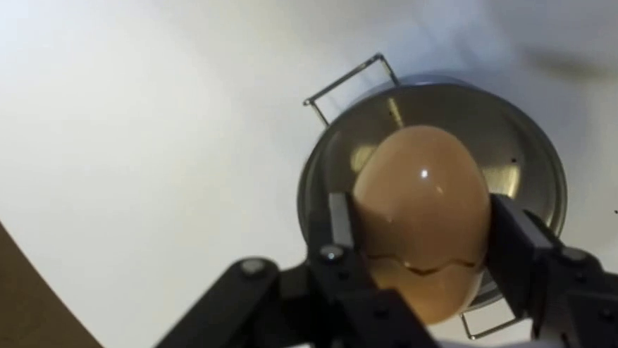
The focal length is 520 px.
camera-to-egg at [423, 192] distance: 15.4 cm.
camera-to-pot at [523, 160] distance: 19.2 cm.
camera-to-point at [433, 151] distance: 15.9 cm.
camera-to-point at [134, 346] distance: 31.5 cm.
camera-to-point at [91, 292] distance: 30.2 cm.
camera-to-point at [261, 121] distance: 24.2 cm.
